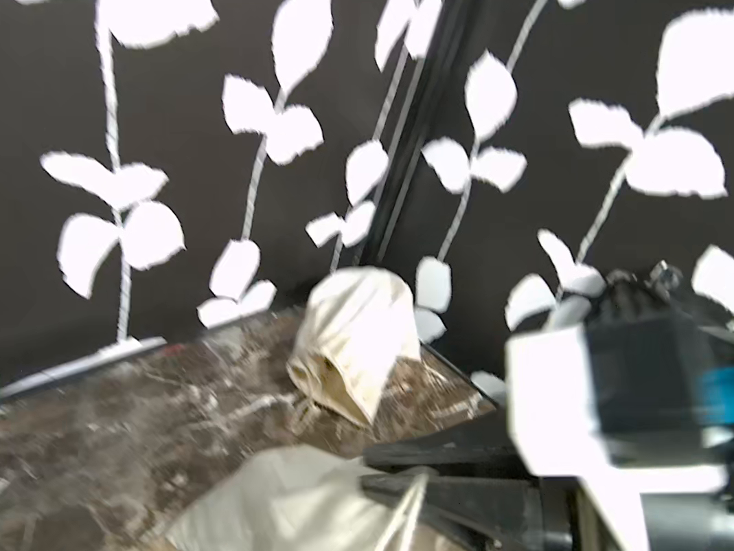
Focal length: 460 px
Q: I'd like to know the width of the small beige cloth soil bag near (358, 327). In mm, please. Roughly is fine.
A: 143 mm.
